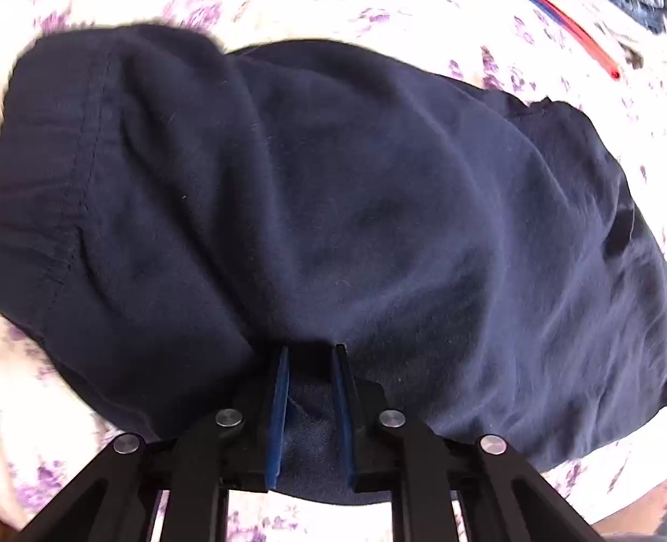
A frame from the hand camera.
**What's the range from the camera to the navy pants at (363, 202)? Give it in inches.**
5 inches.

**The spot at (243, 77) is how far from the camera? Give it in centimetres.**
12 centimetres or so.

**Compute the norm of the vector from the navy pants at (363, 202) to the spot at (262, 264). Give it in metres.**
About 0.04 metres.

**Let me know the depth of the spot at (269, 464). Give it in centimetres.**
Estimated at 7 centimetres.

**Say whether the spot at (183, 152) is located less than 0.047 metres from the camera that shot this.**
No

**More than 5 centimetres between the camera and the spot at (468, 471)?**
Yes

